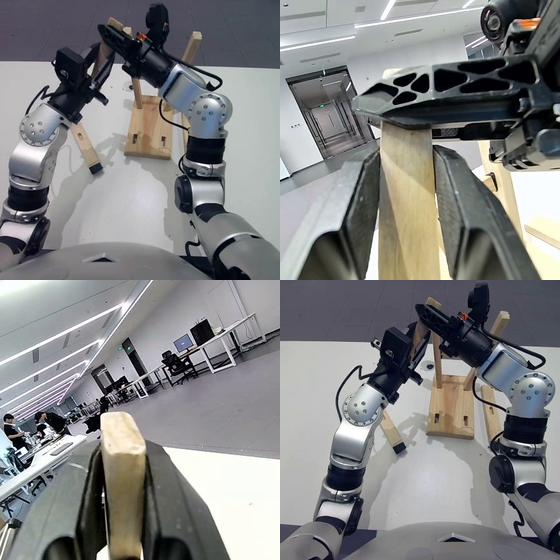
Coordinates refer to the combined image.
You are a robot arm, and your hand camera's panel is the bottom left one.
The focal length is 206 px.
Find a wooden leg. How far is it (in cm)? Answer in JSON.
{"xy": [122, 460], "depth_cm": 6.8}
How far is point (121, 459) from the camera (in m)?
0.07
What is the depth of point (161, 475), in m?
0.07
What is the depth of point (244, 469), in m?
0.46
